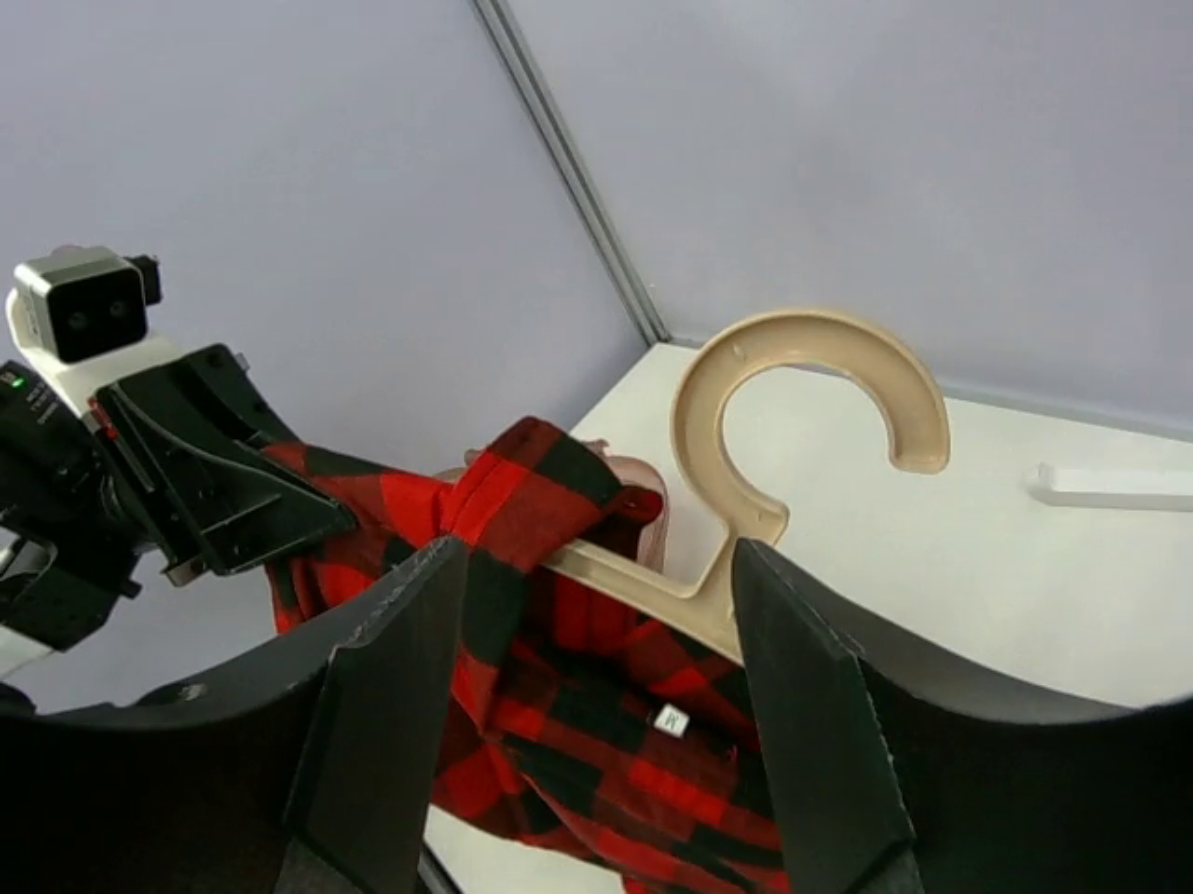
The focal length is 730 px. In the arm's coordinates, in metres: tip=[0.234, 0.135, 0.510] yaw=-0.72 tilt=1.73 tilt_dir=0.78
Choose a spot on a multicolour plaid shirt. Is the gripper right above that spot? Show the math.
Multicolour plaid shirt: pixel (556, 762)
Where the gripper would land: below the picture
Offset right in the picture ~ -0.075 m
Offset up in the picture ~ 0.030 m
Picture right, in the arm's axes = (cos(yaw), sin(yaw)) = (cos(-0.72), sin(-0.72)) = (0.752, -0.659)
Picture up, in the arm's axes = (-sin(yaw), cos(yaw)) = (0.659, 0.752)
Move = offset right * picture right + offset up * picture up = -0.075 * (0.752, -0.659) + 0.030 * (0.659, 0.752) = (-0.037, 0.072) m
New position = tip + move = (0.234, 0.135) + (-0.037, 0.072) = (0.197, 0.207) m
Length of the move = sqrt((-0.037)**2 + 0.072**2) = 0.081 m
Lined up (within 0.02 m)? 0.081 >= 0.02, so no
